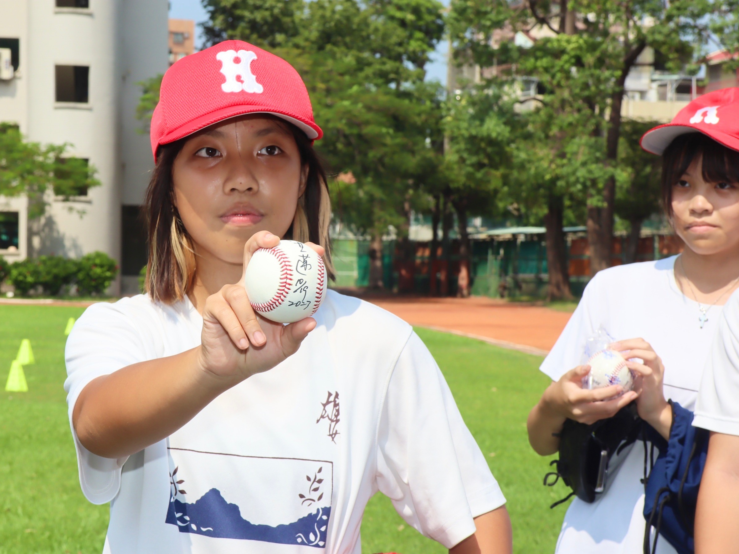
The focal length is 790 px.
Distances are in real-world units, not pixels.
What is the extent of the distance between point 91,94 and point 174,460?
102 feet

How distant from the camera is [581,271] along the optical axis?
33219 millimetres

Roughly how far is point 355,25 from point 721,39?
55.1 ft

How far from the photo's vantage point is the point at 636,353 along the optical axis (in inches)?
98.2

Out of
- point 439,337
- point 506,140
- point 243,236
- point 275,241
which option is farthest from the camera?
point 506,140

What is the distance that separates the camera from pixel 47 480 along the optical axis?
19.9 ft

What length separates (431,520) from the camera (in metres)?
1.84

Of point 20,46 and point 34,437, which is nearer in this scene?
point 34,437

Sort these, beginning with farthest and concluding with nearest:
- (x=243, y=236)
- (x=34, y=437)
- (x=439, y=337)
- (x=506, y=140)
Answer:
(x=506, y=140) → (x=439, y=337) → (x=34, y=437) → (x=243, y=236)

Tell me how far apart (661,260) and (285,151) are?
1602 millimetres

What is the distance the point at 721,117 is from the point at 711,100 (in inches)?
6.1

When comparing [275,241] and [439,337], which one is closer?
[275,241]

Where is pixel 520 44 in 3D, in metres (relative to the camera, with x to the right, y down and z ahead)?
(4.95, -7.64, 26.14)

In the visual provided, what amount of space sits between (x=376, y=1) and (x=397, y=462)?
38511 millimetres

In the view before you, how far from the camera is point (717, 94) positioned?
2719 millimetres

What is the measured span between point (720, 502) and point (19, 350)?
39.5 feet

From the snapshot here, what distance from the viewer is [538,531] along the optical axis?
5.30 meters

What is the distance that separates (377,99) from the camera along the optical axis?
97.2 ft

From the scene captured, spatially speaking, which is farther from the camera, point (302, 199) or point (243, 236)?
point (302, 199)

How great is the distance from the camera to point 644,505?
2445 mm

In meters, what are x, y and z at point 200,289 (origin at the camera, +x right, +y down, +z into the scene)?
(-0.43, 0.03, 2.04)

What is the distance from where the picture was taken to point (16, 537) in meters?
4.95

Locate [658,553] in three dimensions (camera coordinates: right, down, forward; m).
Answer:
(0.88, 0.84, 2.42)
